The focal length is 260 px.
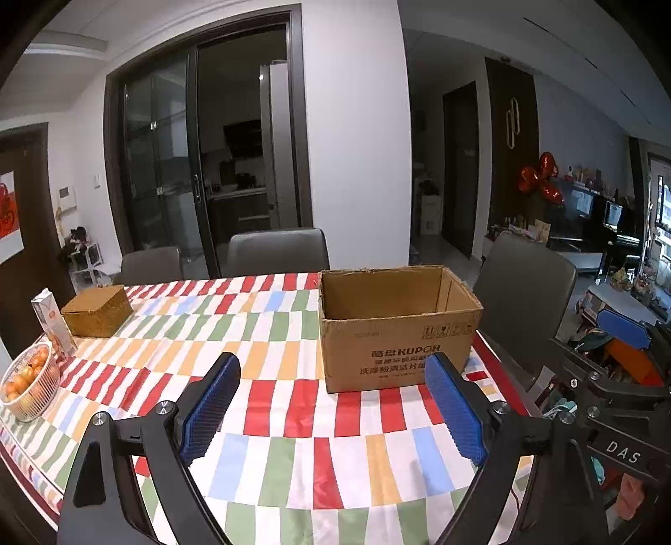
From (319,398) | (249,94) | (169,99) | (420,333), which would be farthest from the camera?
(249,94)

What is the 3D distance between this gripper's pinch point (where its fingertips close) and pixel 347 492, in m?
0.244

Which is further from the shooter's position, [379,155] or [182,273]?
[379,155]

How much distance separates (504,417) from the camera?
64 mm

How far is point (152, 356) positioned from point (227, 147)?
3.662 m

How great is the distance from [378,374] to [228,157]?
3893 millimetres

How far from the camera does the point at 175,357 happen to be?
465 mm

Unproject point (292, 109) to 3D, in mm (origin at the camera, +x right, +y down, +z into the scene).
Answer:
(-228, -1005, 1217)

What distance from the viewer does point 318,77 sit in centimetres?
109.2

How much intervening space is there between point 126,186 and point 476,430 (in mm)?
2247

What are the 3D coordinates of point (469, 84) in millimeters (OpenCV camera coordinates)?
(1529, -2234, 1911)

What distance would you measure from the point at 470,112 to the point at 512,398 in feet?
10.164

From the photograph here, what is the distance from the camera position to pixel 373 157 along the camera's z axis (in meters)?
1.321

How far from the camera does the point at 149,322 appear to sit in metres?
0.586

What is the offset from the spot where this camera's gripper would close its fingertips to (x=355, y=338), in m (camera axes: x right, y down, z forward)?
(0.030, 0.035, 0.201)

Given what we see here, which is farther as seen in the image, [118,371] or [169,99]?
[169,99]

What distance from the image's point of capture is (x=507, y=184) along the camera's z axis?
1.999 meters

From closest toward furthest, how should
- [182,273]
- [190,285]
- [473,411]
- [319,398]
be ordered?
[473,411] < [319,398] < [190,285] < [182,273]

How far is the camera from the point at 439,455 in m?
0.269

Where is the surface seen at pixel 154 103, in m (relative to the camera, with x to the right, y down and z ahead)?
(-1.261, -1.287, 1.144)

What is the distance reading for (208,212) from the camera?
158.3 cm

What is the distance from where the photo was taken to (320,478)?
0.849 ft

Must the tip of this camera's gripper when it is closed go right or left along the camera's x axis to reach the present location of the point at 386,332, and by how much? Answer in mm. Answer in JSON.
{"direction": "right", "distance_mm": 71}

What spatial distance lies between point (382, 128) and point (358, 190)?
1.325 ft

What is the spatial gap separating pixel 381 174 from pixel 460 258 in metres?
1.887

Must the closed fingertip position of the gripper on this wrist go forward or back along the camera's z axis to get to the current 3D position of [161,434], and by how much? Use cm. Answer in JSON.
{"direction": "back", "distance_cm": 7.3}

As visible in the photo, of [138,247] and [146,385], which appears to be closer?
[146,385]
